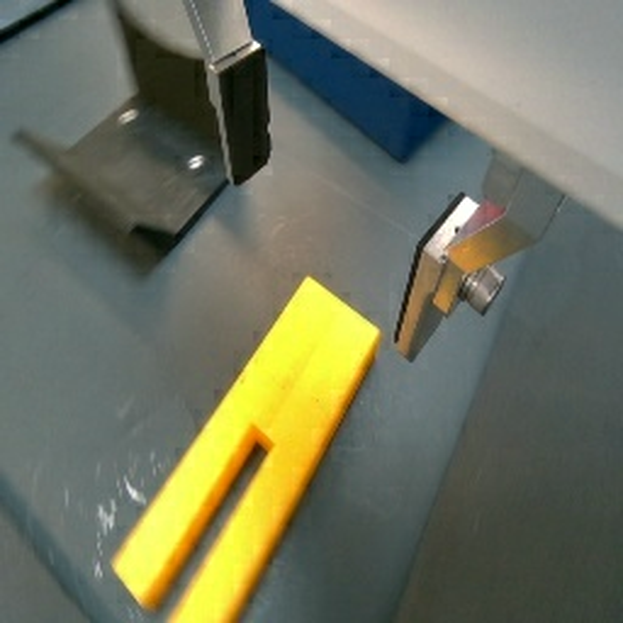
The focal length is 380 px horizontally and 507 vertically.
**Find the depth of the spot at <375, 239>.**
274 mm.

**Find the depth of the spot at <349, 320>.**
221 mm.

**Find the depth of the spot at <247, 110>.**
146 mm.

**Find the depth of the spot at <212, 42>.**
130 mm.

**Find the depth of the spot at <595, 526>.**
136 mm.

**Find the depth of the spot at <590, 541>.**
135 mm.

